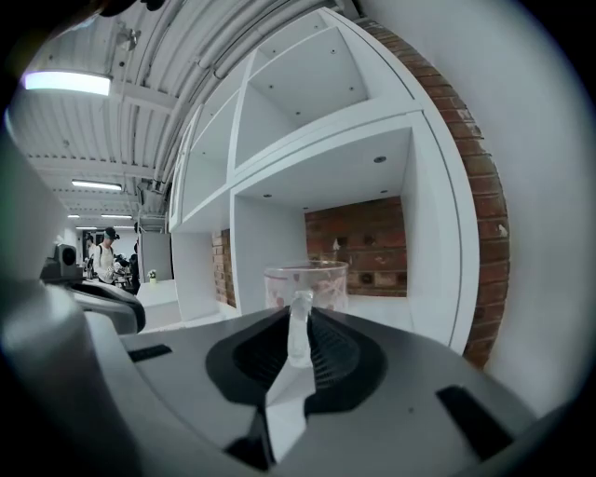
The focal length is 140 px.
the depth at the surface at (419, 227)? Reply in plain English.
The z-distance from the camera to the surface at (419, 227) is 0.148 m.
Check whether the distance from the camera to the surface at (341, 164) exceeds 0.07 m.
Yes.
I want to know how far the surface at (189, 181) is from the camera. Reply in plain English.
The distance from the camera to the surface at (189, 181) is 0.484 m.
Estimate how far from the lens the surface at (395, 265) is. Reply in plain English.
The surface at (395, 265) is at a depth of 0.346 m.
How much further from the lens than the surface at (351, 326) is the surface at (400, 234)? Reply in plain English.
From the camera, the surface at (400, 234) is more distant than the surface at (351, 326) by 0.268 m.
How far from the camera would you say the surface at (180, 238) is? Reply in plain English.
Measured from the camera, the surface at (180, 238) is 0.653 m away.
